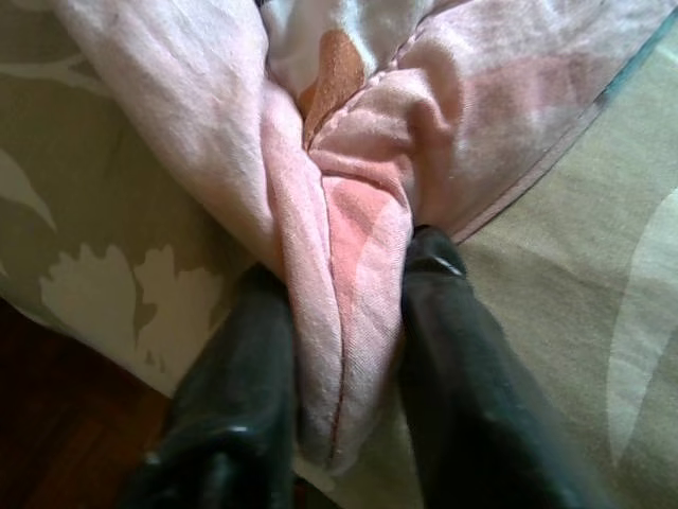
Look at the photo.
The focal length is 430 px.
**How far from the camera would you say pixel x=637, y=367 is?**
That's 8.5 centimetres.

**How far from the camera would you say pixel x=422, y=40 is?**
That's 9.5 centimetres.

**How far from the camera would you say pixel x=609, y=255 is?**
That's 9.3 centimetres.

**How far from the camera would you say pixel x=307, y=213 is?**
That's 7.8 centimetres.

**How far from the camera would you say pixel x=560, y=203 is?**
That's 9.8 centimetres.

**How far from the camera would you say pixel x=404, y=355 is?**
That's 7.5 centimetres.

